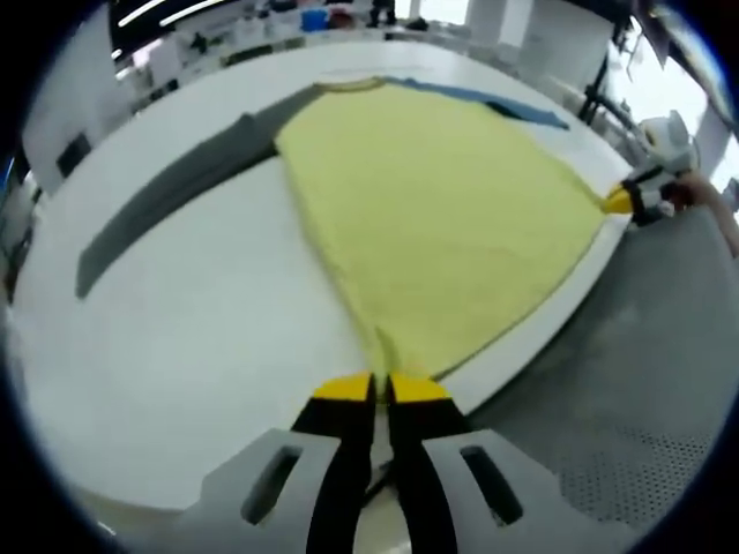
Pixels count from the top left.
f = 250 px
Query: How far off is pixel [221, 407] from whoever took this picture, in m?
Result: 0.106 m
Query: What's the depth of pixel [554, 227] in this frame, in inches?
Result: 7.5 in
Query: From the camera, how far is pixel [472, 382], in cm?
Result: 12.5 cm
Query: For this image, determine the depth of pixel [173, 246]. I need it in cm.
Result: 15.9 cm
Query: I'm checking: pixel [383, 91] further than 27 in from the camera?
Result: No
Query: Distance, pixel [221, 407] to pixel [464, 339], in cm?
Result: 15.2 cm
